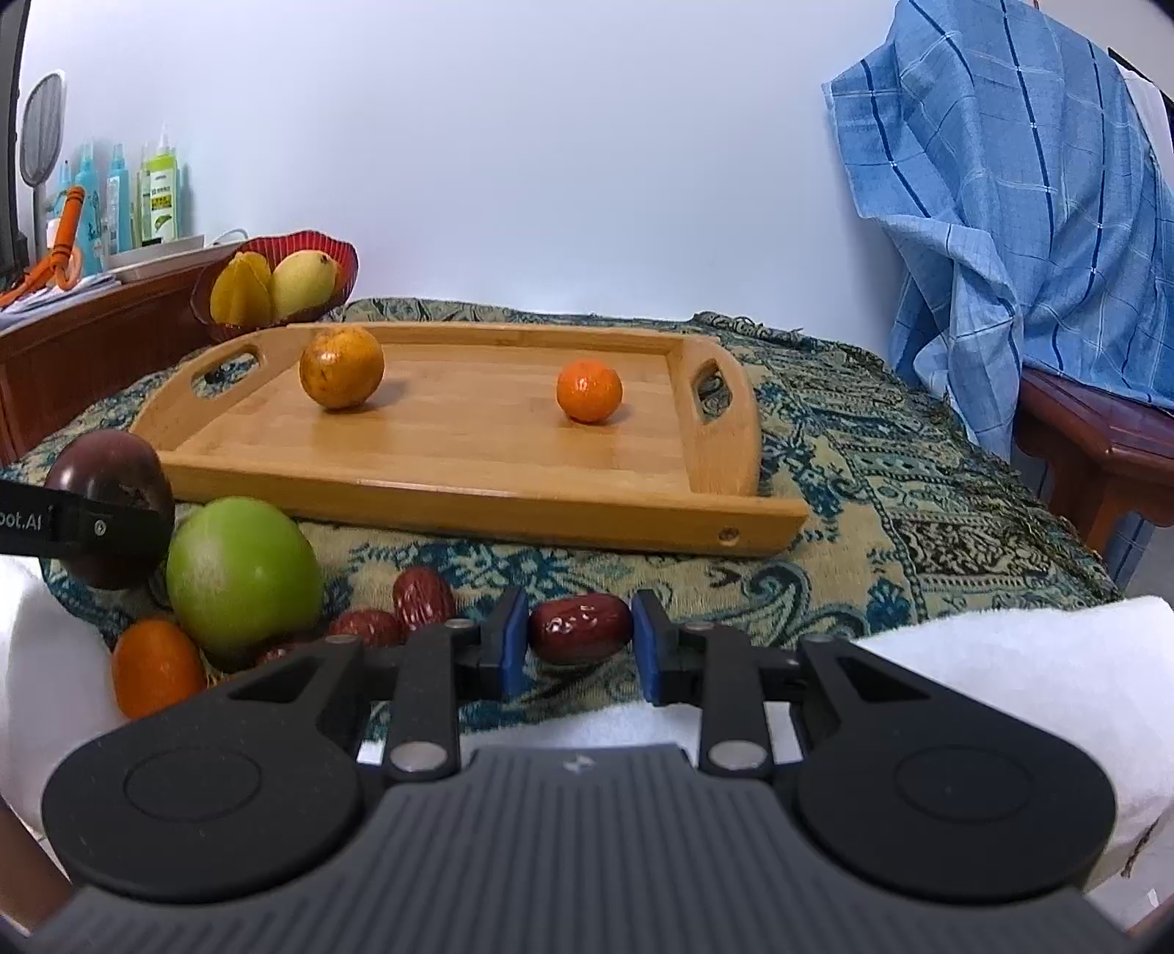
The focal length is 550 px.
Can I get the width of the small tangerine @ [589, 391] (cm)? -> About 3.7 centimetres.
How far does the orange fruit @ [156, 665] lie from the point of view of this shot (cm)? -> About 12.4 centimetres.
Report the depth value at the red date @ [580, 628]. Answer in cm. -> About 12.8 centimetres.
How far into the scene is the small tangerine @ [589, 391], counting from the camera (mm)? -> About 294 millimetres.
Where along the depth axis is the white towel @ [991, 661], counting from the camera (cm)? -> About 14.5 centimetres.
